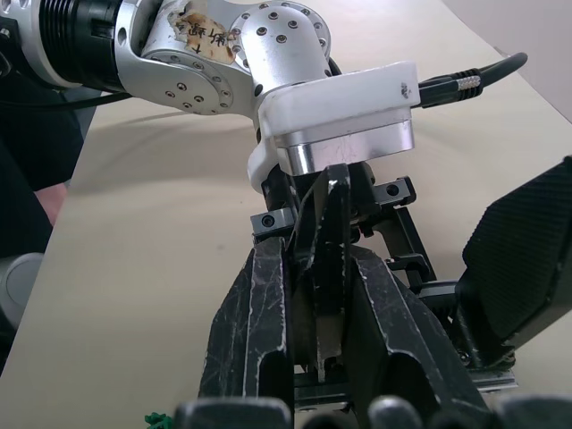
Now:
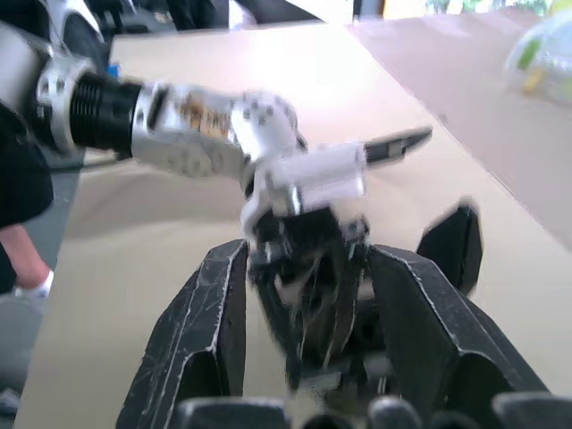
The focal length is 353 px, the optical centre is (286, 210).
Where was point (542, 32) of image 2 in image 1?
out of view
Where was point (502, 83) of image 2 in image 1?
out of view
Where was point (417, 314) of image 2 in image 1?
on the gripper
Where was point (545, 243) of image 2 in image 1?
out of view
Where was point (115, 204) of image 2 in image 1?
[125, 158]
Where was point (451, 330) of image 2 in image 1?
on the gripper
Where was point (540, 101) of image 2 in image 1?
out of view
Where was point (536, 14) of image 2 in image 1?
out of view
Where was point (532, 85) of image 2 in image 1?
out of view
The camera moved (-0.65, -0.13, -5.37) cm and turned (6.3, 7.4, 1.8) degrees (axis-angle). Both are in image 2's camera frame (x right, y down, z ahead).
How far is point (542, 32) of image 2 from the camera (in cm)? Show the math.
Same point in image 1: out of view, so can't triangulate
Estimated depth ≈ 43.0 cm
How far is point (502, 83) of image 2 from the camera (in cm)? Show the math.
Same point in image 1: out of view, so can't triangulate
Estimated depth ≈ 45.7 cm
